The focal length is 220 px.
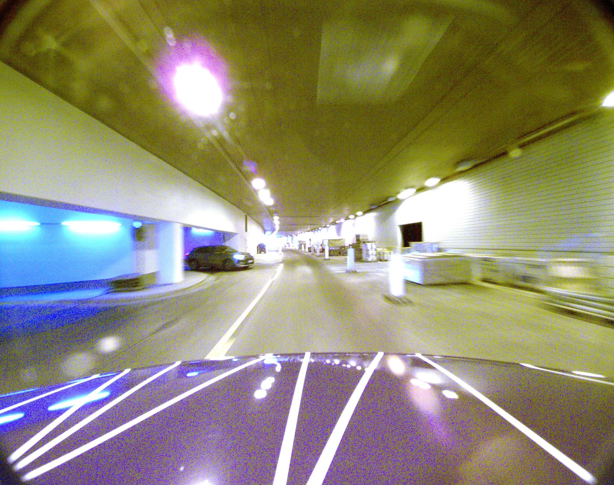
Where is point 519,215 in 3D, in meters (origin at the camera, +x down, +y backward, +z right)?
(-0.96, -6.94, 6.80)

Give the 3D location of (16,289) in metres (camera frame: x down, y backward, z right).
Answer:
(1.52, -7.44, -10.05)

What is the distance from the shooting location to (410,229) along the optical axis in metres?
22.2

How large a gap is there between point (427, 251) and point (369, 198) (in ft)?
17.5

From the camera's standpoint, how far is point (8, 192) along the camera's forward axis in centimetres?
341

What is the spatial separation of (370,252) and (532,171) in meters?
9.39

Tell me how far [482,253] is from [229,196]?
40.3 ft

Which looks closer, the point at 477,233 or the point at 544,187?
the point at 544,187

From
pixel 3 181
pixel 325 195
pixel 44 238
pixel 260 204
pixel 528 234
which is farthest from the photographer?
pixel 260 204

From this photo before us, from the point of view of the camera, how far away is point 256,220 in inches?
1020

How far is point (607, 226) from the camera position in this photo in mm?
4971

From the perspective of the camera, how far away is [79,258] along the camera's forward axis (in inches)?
302

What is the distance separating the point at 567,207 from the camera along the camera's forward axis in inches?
224

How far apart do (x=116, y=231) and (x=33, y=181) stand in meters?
4.64

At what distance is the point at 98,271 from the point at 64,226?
1.92m

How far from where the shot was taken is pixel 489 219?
8.05 metres

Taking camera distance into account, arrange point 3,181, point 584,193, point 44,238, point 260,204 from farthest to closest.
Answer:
point 260,204 → point 44,238 → point 584,193 → point 3,181

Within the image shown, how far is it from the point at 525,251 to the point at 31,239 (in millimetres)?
16416

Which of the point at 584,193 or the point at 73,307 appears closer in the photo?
the point at 584,193

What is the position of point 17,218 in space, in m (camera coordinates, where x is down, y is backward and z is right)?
(-0.90, -7.38, -9.96)

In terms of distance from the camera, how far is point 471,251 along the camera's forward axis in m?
8.85

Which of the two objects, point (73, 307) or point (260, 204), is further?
point (260, 204)

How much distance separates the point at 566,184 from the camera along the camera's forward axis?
225 inches
